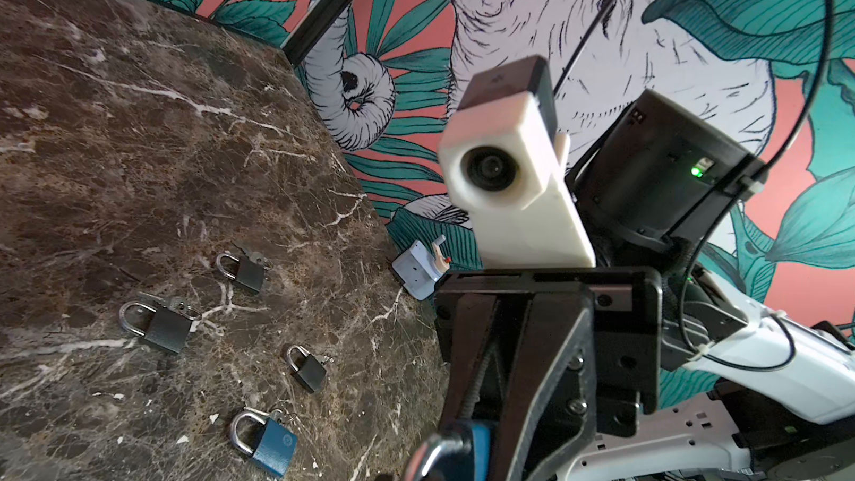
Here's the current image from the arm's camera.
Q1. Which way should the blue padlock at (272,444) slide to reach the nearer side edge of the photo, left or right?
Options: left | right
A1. left

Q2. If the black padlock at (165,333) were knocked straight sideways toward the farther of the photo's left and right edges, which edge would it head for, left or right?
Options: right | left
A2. right

